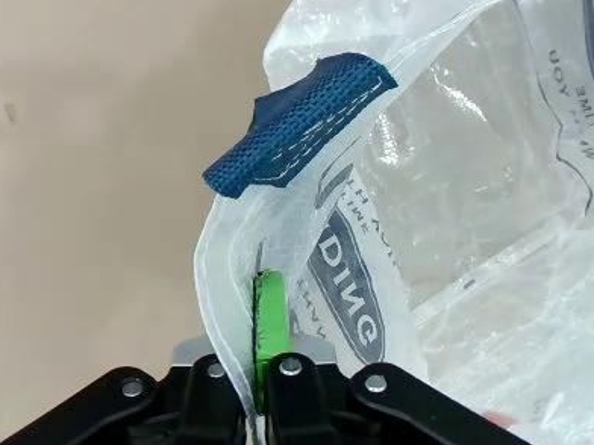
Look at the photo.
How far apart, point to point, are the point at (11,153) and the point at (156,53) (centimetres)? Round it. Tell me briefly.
The Euclidean distance from the point at (11,153) to the point at (156,53) measures 12 centimetres.
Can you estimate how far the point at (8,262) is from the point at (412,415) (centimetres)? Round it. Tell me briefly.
The point at (8,262) lies at a distance from the point at (412,415) of about 32 centimetres.
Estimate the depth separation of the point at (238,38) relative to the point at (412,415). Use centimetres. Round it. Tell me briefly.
The depth of the point at (238,38) exceeds that of the point at (412,415) by 24 centimetres.
